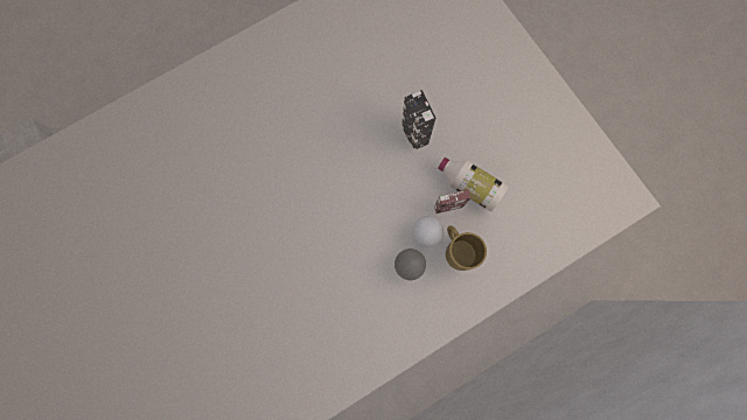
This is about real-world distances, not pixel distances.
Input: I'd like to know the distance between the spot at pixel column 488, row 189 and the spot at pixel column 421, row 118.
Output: 20.7 centimeters
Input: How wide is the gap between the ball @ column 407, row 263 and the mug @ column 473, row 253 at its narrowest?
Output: 4.6 centimeters
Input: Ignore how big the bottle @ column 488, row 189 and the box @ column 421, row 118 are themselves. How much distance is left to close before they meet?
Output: 5.2 centimeters
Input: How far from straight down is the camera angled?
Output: 11 deg
